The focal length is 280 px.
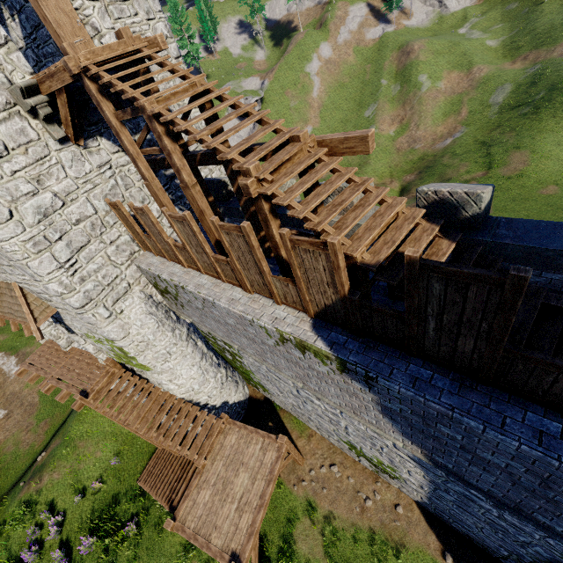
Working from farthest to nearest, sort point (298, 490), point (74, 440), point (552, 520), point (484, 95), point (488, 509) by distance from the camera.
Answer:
point (484, 95) > point (74, 440) > point (298, 490) > point (488, 509) > point (552, 520)

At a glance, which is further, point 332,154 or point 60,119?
point 60,119

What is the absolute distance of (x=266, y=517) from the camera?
39.5 feet

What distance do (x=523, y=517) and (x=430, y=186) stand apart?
6.46 m

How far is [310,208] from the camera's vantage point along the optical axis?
500cm

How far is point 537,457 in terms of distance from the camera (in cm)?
346

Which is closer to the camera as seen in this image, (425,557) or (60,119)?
(60,119)

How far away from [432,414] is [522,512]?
8.31 ft

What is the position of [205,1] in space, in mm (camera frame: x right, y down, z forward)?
(-16160, -59501, 59781)

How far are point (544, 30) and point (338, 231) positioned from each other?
65.7 metres

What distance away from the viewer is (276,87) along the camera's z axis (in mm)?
55625

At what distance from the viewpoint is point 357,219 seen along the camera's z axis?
496 centimetres

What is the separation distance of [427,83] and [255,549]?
61556 mm

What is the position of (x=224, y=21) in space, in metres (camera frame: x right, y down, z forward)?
(-13.34, -61.12, 66.19)

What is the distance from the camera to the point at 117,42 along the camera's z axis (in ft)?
22.3

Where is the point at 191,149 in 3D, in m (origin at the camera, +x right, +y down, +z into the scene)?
(-4.01, -5.85, 12.53)

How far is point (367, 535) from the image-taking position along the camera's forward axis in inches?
431

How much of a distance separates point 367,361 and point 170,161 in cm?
618

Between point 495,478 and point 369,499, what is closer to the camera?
point 495,478

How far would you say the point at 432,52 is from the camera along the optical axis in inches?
1908

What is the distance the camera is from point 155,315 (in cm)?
1080

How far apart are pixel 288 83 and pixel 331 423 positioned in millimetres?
63213

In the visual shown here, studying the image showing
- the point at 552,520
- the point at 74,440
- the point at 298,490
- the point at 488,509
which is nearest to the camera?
the point at 552,520
